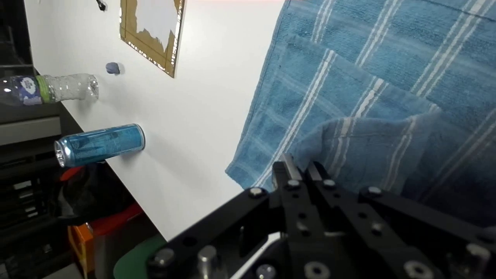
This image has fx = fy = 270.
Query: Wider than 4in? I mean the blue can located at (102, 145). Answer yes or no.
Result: No.
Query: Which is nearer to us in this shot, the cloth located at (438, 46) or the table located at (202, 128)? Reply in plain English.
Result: Out of the cloth located at (438, 46) and the table located at (202, 128), closest to the camera is the cloth.
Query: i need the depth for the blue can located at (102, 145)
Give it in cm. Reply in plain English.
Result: Looking through the camera, the blue can located at (102, 145) is about 55.2cm away.
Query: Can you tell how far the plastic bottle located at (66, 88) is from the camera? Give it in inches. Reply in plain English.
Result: The depth of the plastic bottle located at (66, 88) is 27.0in.
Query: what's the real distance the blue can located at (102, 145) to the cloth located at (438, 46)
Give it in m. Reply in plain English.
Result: The Euclidean distance from the blue can located at (102, 145) to the cloth located at (438, 46) measures 0.570m.
